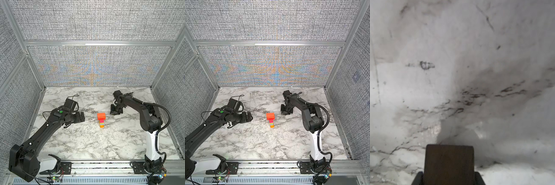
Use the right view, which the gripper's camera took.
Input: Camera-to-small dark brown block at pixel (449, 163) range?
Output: ~0.082 metres.
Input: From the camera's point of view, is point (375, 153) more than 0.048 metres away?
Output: Yes.
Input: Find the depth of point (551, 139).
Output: ~0.083 metres.
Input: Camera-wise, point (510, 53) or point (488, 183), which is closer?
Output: Point (510, 53).
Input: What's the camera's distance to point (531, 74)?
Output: ~0.073 metres.
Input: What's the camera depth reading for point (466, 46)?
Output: ~0.074 metres.
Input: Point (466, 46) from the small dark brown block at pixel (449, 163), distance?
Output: ~0.062 metres.
